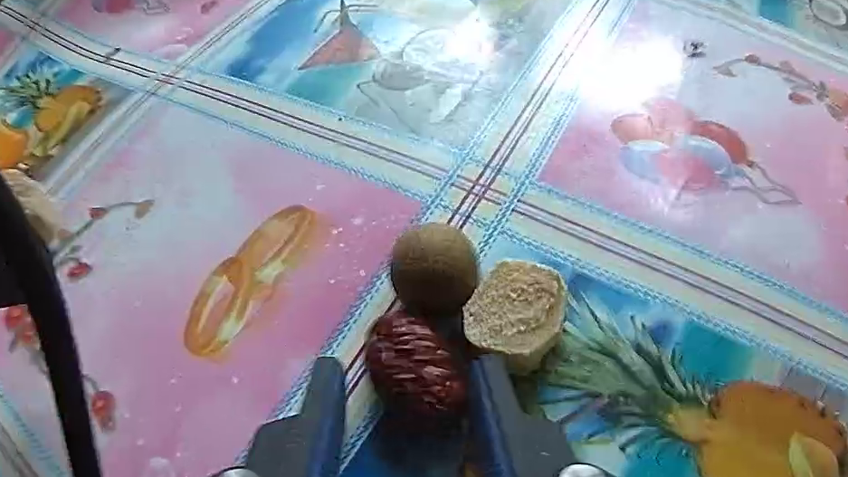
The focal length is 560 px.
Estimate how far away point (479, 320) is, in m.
0.122
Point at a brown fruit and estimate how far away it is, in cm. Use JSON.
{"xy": [435, 262], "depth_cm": 12.8}
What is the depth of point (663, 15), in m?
0.203
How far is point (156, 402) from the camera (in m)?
0.135
